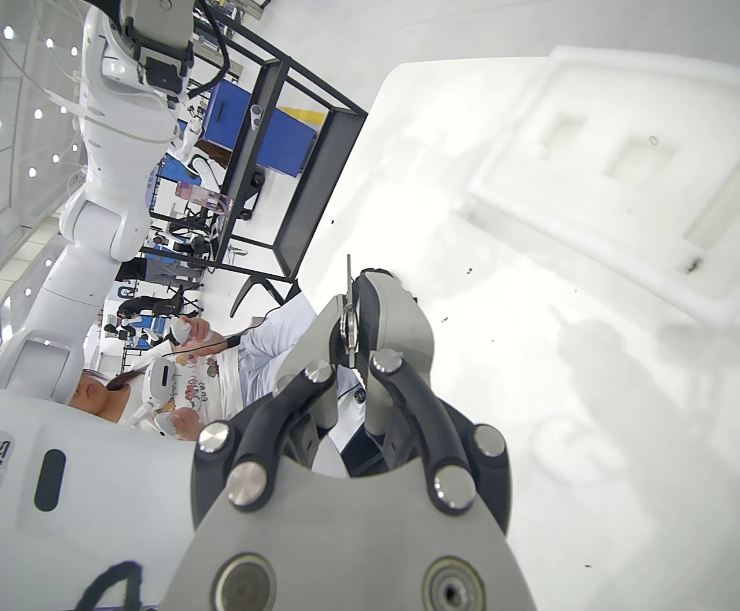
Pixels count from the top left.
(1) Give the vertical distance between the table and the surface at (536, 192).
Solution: 0.031 metres
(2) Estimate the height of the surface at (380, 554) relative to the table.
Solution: 0.339 metres
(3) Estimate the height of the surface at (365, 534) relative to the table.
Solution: 0.340 metres
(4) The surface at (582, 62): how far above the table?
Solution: 0.037 metres
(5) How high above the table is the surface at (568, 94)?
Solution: 0.032 metres
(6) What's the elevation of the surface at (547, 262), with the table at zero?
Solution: 0.000 metres
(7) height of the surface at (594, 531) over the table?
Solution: 0.000 metres
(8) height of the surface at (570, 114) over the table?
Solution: 0.029 metres
